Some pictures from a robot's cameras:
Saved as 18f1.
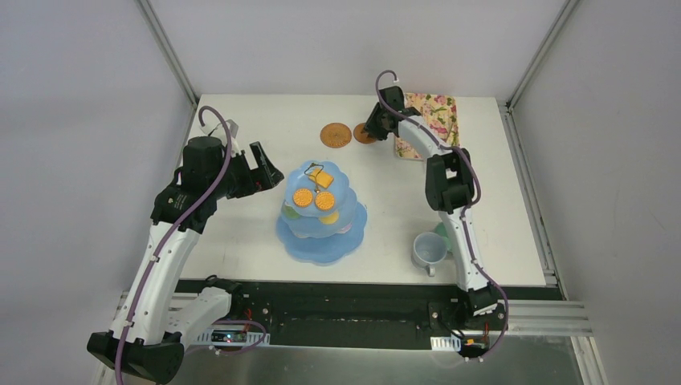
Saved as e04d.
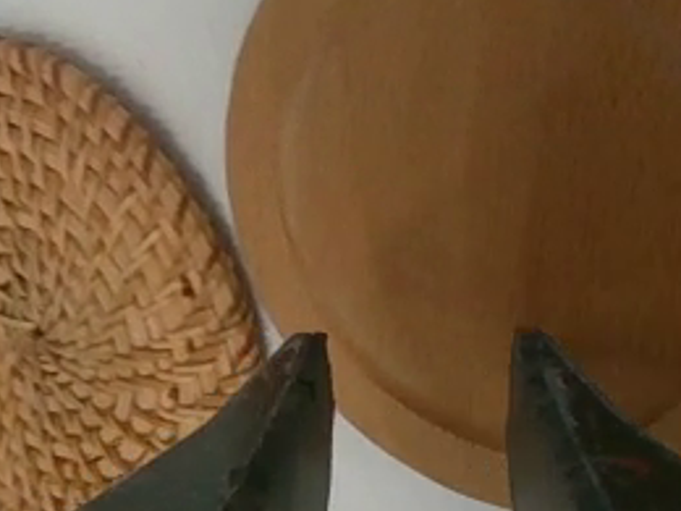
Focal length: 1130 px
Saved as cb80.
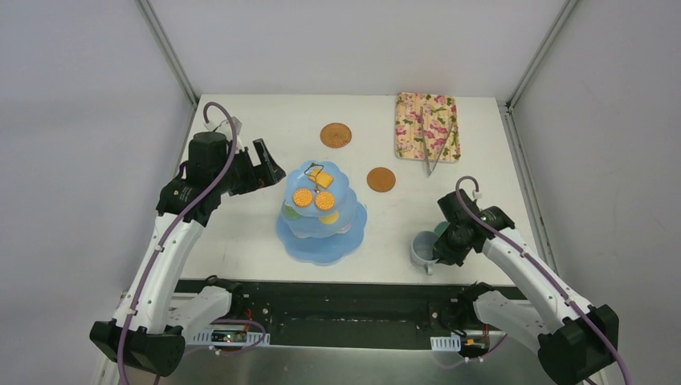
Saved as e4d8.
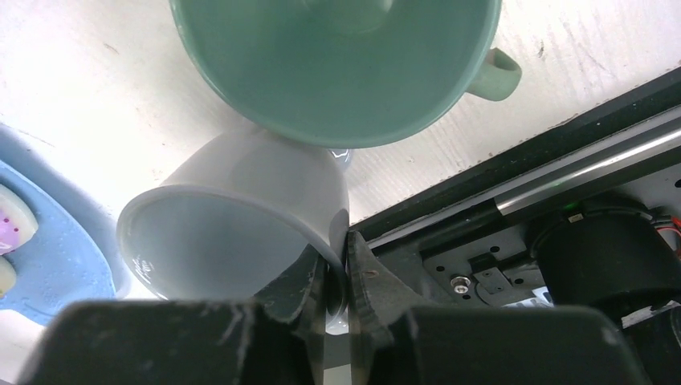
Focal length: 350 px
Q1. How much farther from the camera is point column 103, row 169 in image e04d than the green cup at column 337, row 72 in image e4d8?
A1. 51 millimeters

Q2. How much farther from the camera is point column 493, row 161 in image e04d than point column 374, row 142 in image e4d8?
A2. 26 millimeters

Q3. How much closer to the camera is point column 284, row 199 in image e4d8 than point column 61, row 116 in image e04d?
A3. 89 millimeters

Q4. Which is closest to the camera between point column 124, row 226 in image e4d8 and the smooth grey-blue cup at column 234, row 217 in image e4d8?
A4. point column 124, row 226 in image e4d8

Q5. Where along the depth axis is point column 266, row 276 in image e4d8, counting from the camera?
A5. about 159 millimeters

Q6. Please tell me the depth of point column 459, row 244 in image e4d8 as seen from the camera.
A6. about 230 millimeters

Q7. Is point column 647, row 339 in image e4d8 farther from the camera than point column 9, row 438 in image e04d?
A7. nope

